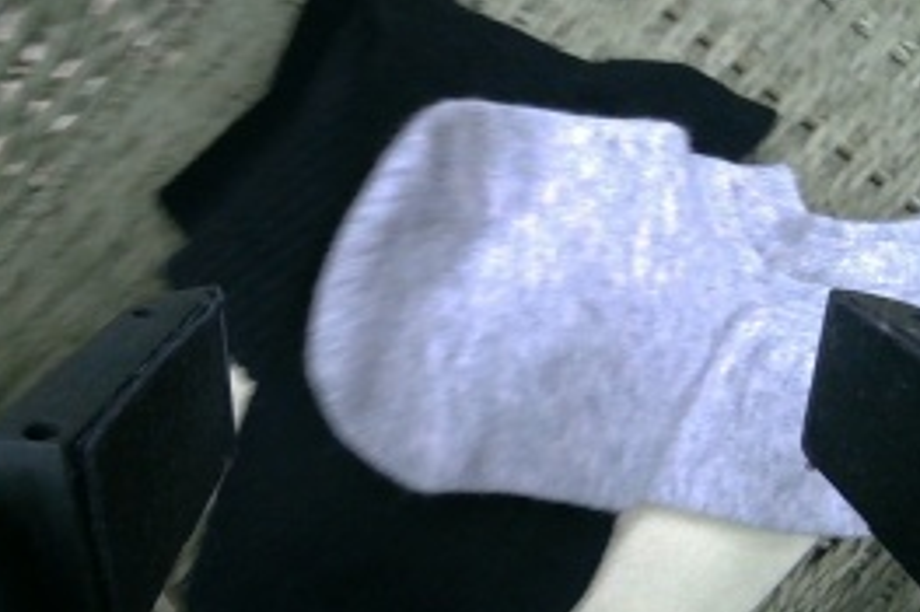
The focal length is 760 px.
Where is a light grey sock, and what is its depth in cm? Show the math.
Pixel: (564, 323)
Edges: (578, 501), (620, 122)
Size in the image = √((620 - 578)² + (501 - 122)²) = 381 px
Physical size ≈ 7.5 cm
Depth = focal length × physical size / size in the image = 760 × 7.5 / 381 = 15.0 cm
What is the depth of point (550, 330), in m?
0.15
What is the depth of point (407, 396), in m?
0.14
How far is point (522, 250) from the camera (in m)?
0.15
